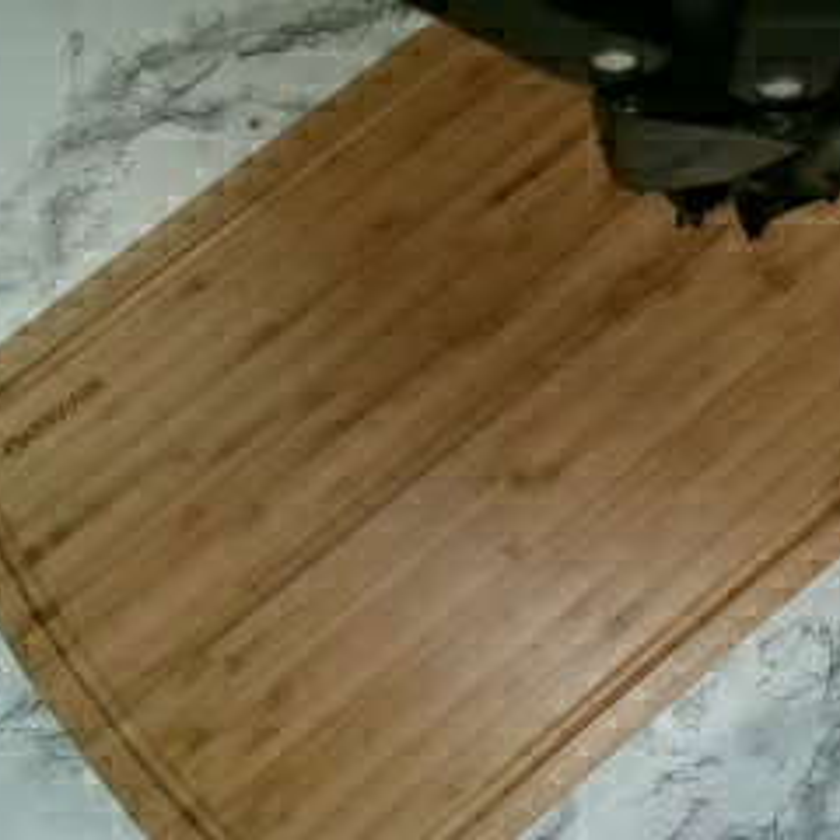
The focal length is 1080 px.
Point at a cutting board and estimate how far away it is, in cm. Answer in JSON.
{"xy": [477, 456], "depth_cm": 45.4}
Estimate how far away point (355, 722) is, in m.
0.440
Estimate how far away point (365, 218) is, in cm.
47.2
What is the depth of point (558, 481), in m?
0.453
